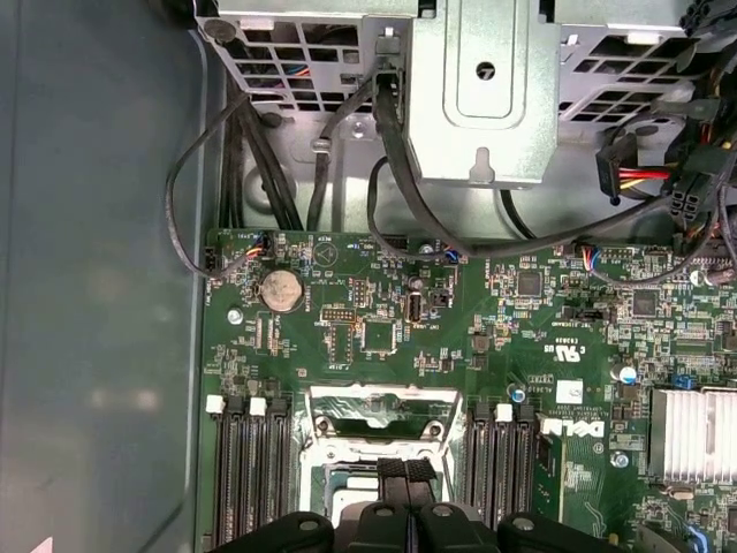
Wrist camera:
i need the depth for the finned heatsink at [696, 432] The distance between the lens and the finned heatsink at [696, 432] is 21.5 cm.
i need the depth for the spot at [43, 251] The distance between the lens and the spot at [43, 251] is 12.1 cm.
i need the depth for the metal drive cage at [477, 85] The distance between the lens and the metal drive cage at [477, 85] is 14.6 cm.
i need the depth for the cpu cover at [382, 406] The distance between the lens and the cpu cover at [382, 406] is 22.8 cm.
